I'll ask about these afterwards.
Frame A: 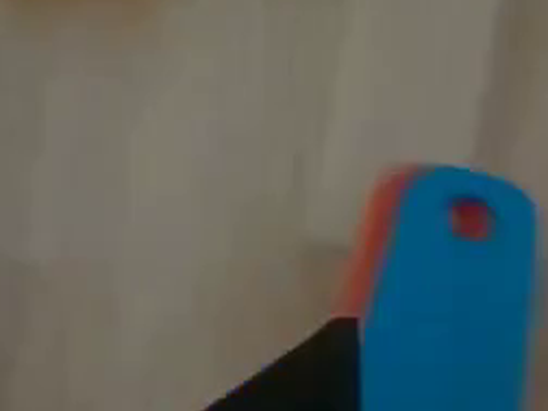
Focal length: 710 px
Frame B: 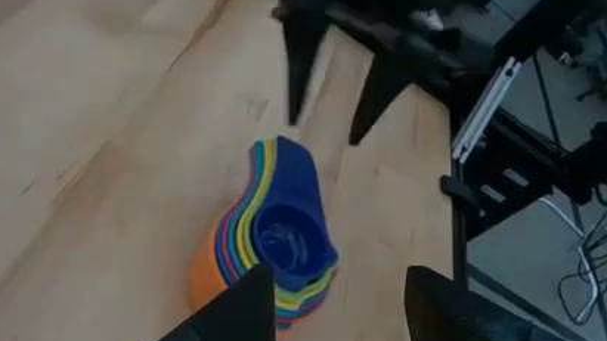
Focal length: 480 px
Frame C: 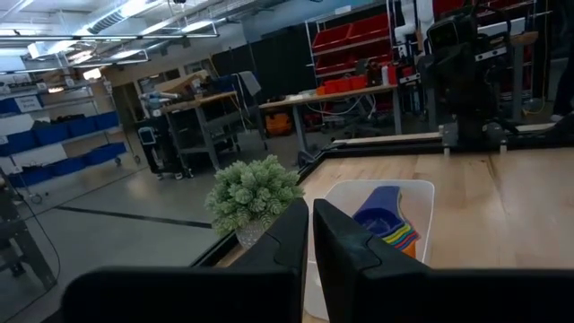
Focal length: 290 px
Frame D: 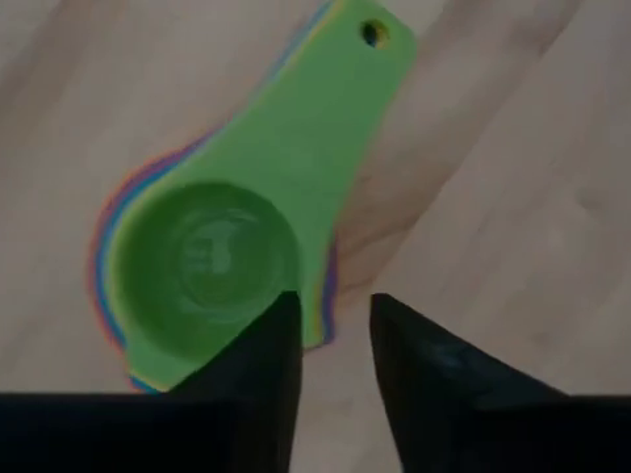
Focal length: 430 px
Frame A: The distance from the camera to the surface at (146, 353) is 19.5 cm.
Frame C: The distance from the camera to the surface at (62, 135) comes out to 415.6 cm.
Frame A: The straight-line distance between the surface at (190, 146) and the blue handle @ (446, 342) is 9.7 cm.
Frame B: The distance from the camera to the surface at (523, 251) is 229.4 cm.
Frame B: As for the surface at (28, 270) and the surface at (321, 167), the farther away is the surface at (321, 167).
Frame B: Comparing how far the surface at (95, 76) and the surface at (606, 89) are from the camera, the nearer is the surface at (95, 76).
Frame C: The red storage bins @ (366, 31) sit 362.0 cm from the camera.
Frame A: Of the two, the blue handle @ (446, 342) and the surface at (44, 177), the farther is the surface at (44, 177).
